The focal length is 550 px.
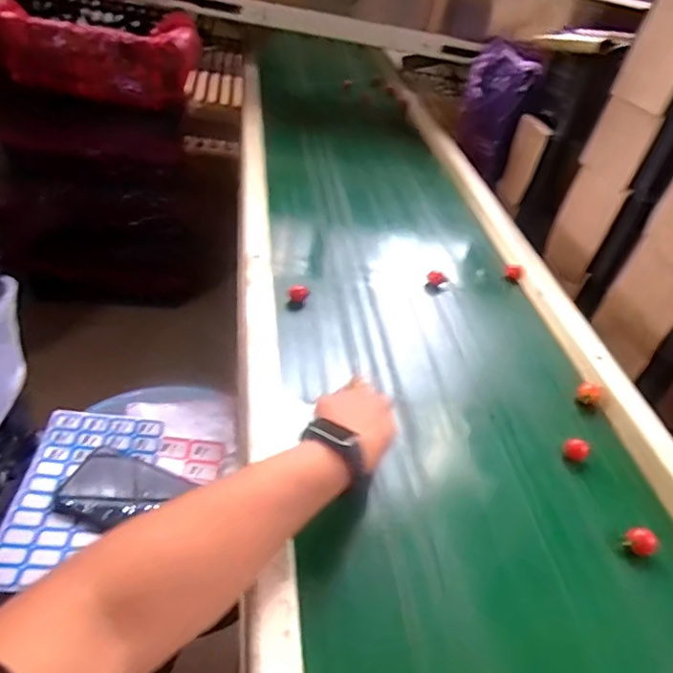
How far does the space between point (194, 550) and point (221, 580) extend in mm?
27

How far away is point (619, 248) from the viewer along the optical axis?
926mm

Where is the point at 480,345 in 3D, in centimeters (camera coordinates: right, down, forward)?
(18.8, 1.2, 72.3)

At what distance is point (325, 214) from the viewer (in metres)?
0.908

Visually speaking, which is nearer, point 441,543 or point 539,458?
point 441,543

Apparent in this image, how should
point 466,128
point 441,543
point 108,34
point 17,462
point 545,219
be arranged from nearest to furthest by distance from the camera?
point 441,543
point 17,462
point 108,34
point 545,219
point 466,128

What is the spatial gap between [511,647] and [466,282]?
52.2cm

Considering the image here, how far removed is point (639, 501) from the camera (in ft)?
1.879

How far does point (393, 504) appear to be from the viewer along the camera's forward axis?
50.4 centimetres

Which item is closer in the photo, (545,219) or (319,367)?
(319,367)

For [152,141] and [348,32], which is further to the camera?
[348,32]

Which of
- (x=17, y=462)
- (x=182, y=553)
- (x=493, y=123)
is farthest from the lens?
(x=493, y=123)

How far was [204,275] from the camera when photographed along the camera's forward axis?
4.948ft

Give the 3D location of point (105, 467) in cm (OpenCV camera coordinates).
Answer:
(-23.4, 13.3, 56.1)

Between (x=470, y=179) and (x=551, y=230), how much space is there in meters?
0.206

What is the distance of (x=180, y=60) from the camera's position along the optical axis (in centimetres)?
103.0

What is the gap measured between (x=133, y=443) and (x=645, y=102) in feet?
2.848

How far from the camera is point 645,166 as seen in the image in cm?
86.0

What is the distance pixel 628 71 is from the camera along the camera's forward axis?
0.875 meters

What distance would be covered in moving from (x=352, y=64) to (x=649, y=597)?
1392 mm

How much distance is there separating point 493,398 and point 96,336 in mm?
1002

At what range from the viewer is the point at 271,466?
40.3cm

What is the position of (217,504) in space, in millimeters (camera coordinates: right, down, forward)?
(-78, 110, 364)
